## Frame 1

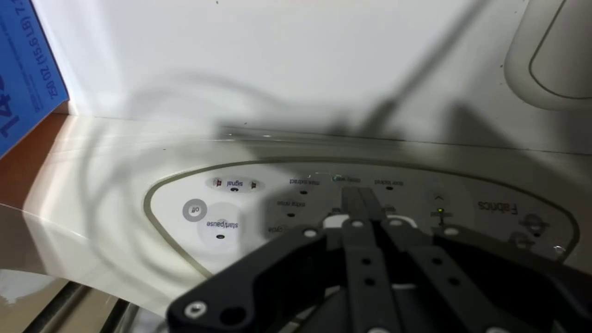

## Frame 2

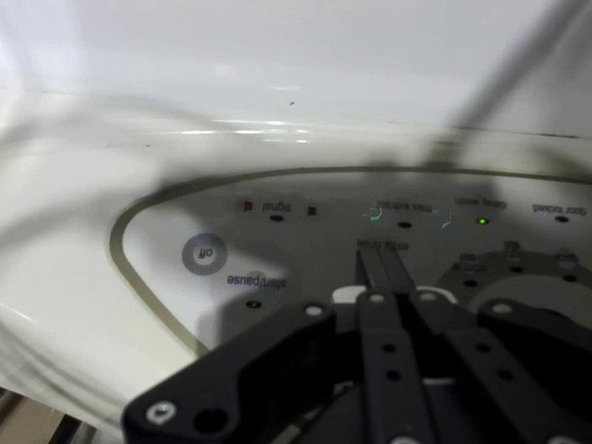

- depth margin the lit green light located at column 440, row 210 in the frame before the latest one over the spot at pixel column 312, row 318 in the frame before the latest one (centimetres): 19.6
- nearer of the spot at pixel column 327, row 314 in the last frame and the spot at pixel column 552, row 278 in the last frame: spot at pixel column 327, row 314 in the last frame
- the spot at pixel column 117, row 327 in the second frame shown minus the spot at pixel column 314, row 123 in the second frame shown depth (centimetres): -4.8
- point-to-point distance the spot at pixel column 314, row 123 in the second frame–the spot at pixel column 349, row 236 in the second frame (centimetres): 6.3
